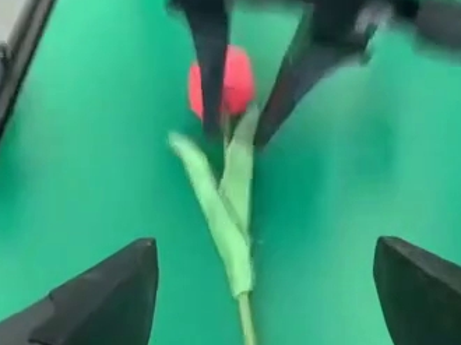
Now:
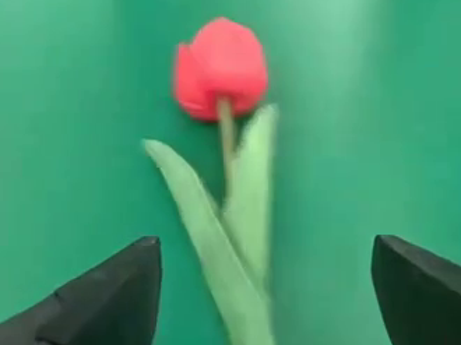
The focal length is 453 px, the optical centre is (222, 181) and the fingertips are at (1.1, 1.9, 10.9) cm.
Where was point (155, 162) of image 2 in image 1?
[175, 152]
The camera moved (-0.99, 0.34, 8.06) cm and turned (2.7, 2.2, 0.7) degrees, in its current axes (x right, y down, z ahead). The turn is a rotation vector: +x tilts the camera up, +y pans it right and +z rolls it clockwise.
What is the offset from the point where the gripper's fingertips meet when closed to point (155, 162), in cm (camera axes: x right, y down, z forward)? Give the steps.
Match in image 1: (175, 152)
Lens distortion: small, but the shift is too small to rely on once the turn is undone
Depth ≈ 19.1 cm
Right of the camera = (x − centre x) × depth ÷ focal length = (155 − 222) × 19.1 ÷ 453 = -2.8 cm
Down from the camera = (y − centre y) × depth ÷ focal length = (162 − 181) × 19.1 ÷ 453 = -0.8 cm
Offset = (right, down, depth) − fingertips = (-2.8, -0.8, 19.1) − (1.1, 1.9, 10.9) = (-3.9, -2.7, 8.2) cm
Is that point where the fingertips would close? no
